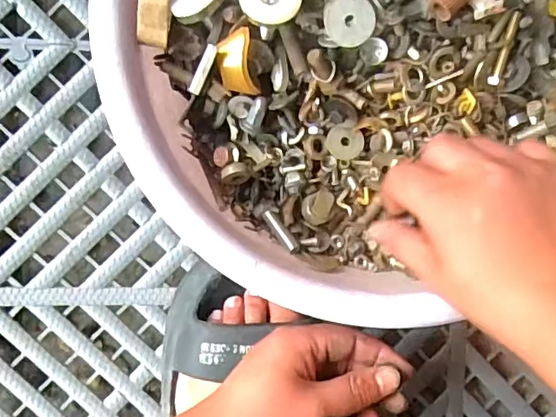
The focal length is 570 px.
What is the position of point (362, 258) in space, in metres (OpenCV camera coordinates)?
(0.058, 0.035, 0.394)

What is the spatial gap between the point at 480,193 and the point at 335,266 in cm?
12.7

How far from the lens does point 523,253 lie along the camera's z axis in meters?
0.28

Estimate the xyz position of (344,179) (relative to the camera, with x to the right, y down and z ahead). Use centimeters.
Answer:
(4.5, -2.0, 38.7)

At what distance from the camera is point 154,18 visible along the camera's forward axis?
330 mm

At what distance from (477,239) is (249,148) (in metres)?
0.16

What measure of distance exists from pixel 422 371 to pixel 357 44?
0.29 metres

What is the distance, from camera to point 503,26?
1.139 ft

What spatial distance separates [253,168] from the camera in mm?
383

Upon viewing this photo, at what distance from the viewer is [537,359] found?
0.28m

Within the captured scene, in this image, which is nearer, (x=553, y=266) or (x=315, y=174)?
(x=553, y=266)

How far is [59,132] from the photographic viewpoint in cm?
45.1

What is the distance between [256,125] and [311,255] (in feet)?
0.31

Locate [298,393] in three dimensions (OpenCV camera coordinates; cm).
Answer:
(1.2, 11.0, 33.9)

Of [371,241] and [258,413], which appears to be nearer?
[258,413]

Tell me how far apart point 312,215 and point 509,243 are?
0.14 metres

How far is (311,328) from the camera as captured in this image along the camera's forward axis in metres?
0.37

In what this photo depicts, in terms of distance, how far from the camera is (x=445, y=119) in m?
0.37

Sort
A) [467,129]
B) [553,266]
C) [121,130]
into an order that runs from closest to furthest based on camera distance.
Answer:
[553,266] < [121,130] < [467,129]

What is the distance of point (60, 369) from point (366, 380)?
26.1 cm

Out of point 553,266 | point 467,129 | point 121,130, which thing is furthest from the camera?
point 467,129

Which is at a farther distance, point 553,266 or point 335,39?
point 335,39

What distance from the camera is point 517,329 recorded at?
11.09 inches
